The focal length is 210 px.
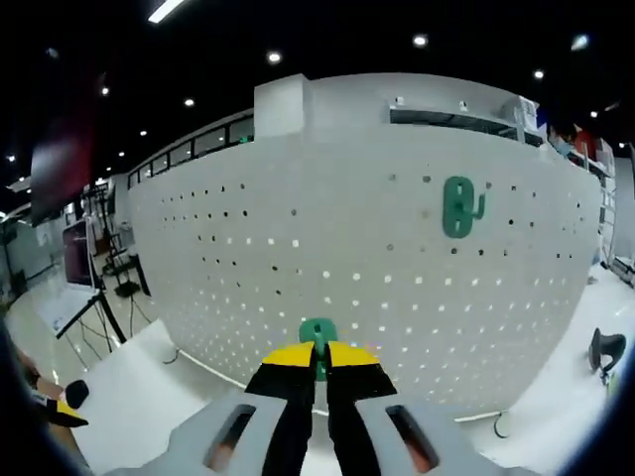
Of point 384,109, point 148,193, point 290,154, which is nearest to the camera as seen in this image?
point 290,154

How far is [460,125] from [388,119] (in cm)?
98.8

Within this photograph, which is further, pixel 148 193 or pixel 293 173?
pixel 148 193

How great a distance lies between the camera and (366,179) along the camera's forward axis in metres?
0.144

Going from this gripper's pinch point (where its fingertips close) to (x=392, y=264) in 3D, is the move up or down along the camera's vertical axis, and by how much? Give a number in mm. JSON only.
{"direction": "up", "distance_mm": 40}

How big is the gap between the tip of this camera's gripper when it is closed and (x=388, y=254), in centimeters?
6.9

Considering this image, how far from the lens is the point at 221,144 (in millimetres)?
3320

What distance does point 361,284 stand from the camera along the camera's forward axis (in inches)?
6.71

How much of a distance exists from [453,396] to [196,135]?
4.961m

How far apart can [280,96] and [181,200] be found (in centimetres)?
265.5

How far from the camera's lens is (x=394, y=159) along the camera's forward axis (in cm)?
13.3

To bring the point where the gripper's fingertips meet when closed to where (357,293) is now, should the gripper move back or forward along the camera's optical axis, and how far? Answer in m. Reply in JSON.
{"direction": "forward", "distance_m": 0.047}

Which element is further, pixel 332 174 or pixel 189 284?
pixel 189 284

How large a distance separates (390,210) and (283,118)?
2.605 metres

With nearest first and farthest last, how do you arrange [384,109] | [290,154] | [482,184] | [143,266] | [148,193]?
1. [482,184]
2. [290,154]
3. [148,193]
4. [143,266]
5. [384,109]

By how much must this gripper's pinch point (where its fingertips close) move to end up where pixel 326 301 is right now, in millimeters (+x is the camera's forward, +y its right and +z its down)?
(59, -6, -3)

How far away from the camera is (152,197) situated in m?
0.235

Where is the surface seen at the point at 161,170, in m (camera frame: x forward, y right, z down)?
(4.002, -4.130, -1.942)

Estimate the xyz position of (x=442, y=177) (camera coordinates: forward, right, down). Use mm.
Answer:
(126, 86, -48)

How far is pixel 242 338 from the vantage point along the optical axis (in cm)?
24.9

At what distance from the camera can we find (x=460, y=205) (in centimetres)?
12.7

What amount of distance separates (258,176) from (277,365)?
0.490 ft

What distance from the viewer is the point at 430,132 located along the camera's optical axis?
118 millimetres

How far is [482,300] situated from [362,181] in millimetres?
147

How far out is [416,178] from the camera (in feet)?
0.435

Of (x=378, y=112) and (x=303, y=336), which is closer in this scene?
(x=303, y=336)

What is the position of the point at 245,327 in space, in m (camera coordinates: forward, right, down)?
(0.238, -0.095, 0.105)
